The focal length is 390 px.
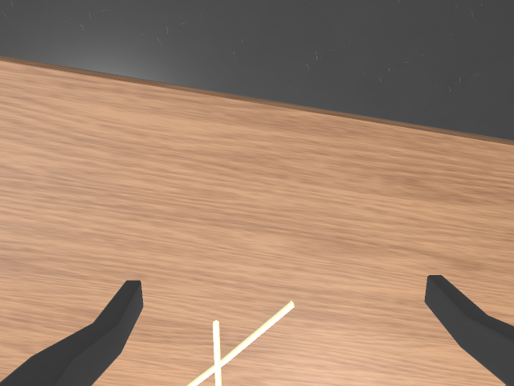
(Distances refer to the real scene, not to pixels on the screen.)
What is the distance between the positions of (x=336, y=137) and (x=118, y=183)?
11.8cm

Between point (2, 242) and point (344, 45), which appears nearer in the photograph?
point (2, 242)

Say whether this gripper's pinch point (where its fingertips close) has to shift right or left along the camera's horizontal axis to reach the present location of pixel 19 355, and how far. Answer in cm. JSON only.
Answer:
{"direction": "left", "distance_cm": 15.2}

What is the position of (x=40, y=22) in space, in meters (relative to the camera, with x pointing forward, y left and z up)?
(0.774, 0.427, 0.335)

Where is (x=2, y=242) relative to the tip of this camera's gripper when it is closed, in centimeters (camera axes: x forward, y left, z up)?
(9.0, 15.0, 0.4)

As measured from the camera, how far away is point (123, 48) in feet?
2.587

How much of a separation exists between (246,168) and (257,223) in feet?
0.103

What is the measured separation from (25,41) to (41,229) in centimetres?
73.6

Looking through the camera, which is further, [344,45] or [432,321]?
[344,45]

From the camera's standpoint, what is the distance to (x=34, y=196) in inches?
8.33

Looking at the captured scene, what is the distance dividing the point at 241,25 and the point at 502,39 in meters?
0.527

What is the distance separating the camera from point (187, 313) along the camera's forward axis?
0.759 feet

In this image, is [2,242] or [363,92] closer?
[2,242]

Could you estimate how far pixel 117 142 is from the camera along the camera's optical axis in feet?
0.671

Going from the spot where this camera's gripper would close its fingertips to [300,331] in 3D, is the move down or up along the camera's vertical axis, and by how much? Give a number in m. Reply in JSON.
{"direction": "down", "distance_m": 0.050}

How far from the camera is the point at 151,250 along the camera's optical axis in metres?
0.221

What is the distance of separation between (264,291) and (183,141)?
0.097 meters

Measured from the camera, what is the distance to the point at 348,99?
82.1cm

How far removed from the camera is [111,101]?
0.199 metres

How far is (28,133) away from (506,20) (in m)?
0.906

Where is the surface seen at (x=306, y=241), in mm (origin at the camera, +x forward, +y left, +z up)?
(220, -28, -27)

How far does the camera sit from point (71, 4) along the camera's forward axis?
2.515 feet

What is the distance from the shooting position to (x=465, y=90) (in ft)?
2.690

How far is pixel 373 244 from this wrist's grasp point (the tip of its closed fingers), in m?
0.110

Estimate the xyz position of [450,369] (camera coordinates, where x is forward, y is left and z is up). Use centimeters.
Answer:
(24.4, -12.0, -10.9)
